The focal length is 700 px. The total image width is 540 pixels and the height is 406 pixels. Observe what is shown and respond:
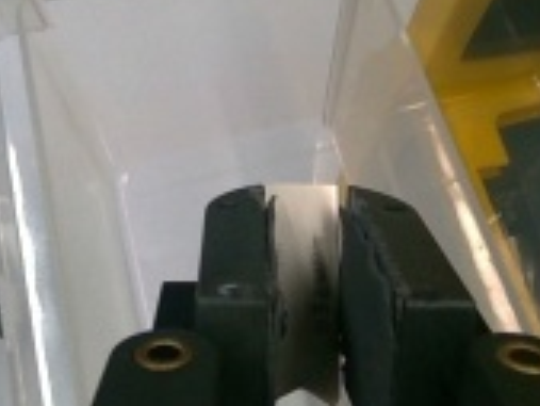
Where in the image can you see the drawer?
(138, 145)

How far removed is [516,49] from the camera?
0.647 feet

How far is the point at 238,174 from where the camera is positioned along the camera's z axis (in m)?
0.328

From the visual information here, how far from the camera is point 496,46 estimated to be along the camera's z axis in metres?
0.195

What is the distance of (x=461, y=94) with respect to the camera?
212 millimetres

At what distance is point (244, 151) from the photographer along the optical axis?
32.9 centimetres

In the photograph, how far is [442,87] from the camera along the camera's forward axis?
0.210m

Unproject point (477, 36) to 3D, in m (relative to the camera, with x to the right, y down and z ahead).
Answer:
(0.056, -0.045, 0.189)

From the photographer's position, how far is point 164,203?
0.321 metres

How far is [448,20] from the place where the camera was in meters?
0.180

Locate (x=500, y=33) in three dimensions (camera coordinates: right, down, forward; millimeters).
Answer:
(61, -45, 188)
